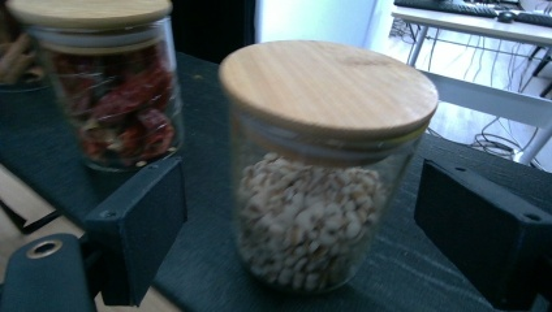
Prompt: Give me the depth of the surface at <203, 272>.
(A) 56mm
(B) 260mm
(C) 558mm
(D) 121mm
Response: D

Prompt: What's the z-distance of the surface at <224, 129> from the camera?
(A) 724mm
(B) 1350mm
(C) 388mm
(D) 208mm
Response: D

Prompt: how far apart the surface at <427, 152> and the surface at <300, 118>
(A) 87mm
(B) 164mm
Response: B

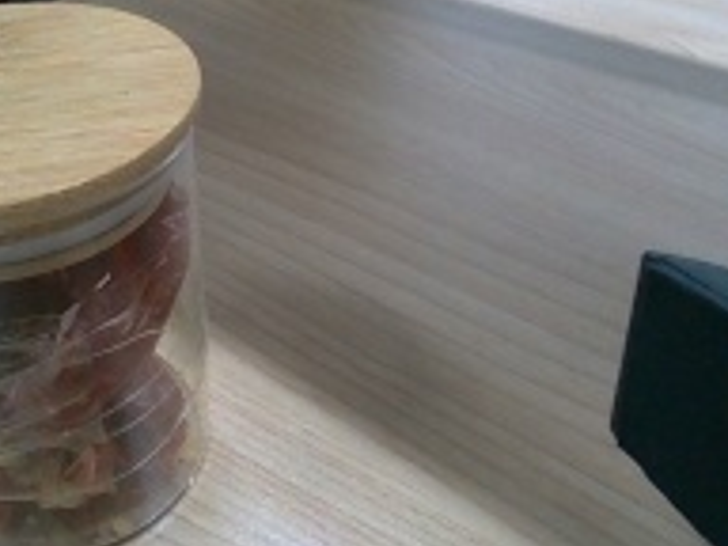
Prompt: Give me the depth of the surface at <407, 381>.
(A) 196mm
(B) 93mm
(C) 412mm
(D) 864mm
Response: A

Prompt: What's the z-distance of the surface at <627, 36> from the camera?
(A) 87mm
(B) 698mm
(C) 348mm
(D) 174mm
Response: C

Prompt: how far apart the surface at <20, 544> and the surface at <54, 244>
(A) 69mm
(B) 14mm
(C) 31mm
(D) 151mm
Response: A

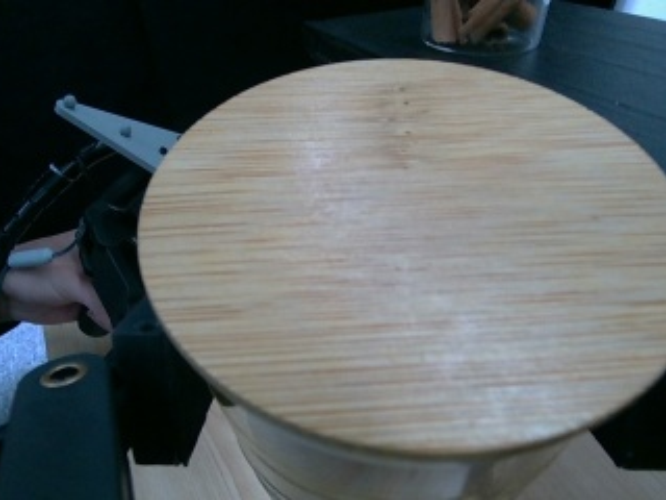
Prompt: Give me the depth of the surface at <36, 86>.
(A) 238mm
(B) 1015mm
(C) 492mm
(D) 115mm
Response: B

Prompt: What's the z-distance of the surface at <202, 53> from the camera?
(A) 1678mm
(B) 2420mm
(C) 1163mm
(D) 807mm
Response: C

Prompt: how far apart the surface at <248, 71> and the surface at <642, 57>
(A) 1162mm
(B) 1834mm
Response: A

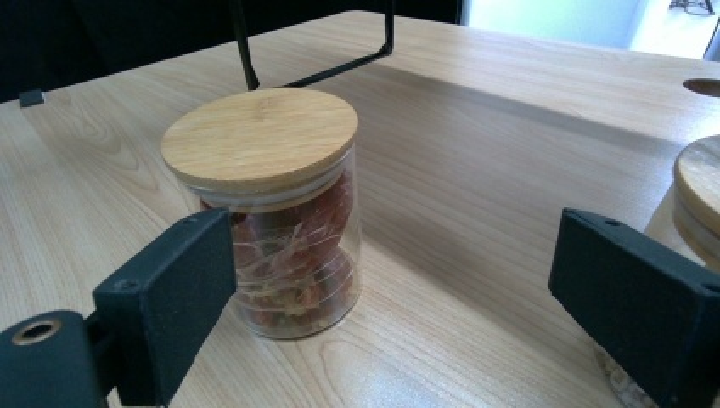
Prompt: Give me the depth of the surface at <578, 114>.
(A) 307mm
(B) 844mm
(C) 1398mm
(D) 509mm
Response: A

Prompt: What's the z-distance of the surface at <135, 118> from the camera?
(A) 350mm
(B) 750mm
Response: A

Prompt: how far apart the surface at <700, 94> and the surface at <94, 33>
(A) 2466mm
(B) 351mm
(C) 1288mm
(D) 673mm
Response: C

